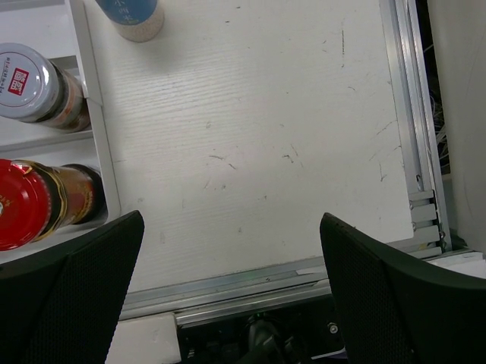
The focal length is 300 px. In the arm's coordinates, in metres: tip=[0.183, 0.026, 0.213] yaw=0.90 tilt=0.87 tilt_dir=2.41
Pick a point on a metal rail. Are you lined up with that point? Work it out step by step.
Metal rail: at (406, 114)
Spot straight below the gripper: (225, 196)
Offset right in the picture ≈ 0.234 m
Offset up in the picture ≈ 0.108 m
Picture right, in the arm's axes = (cos(yaw), sin(yaw)) = (cos(0.90), sin(0.90)) = (0.622, 0.783)
Picture up, in the arm's axes = (-sin(yaw), cos(yaw)) = (-0.783, 0.622)
Move = offset right × picture right + offset up × picture up = 0.234 × (0.622, 0.783) + 0.108 × (-0.783, 0.622) = (0.061, 0.250) m
Target = tip + move = (0.183, 0.026) + (0.061, 0.250) = (0.244, 0.276) m
Length of the move = √(0.061² + 0.250²) = 0.257 m
Lined up (within 0.02 m)? 0.257 ≥ 0.02, so no
